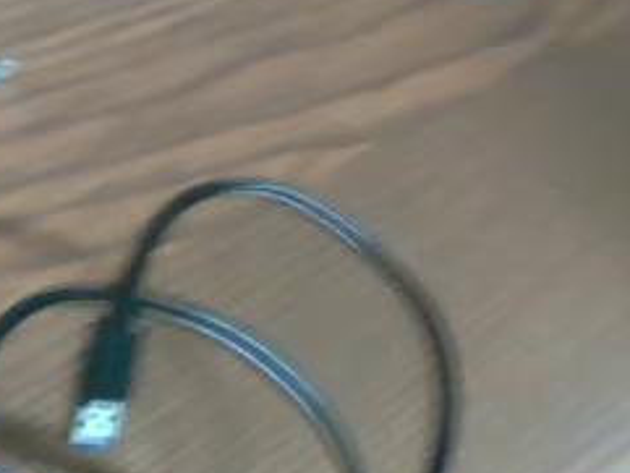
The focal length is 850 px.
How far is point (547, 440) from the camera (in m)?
0.34
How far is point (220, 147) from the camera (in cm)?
32.1
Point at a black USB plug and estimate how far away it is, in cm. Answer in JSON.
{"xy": [105, 380], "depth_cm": 27.5}
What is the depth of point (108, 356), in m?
0.28
